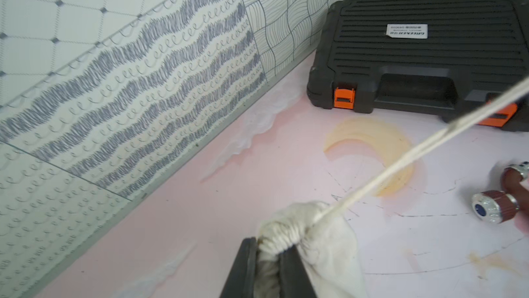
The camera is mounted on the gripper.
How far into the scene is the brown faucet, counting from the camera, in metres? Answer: 0.287
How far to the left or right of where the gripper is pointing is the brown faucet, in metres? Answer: right 0.300
